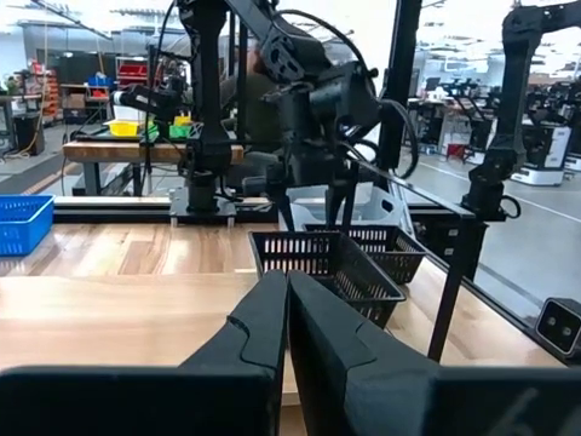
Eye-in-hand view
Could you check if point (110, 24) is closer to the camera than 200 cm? No.
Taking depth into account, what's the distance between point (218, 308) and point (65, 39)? 479.3 cm.
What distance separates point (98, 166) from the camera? 170.6 cm.
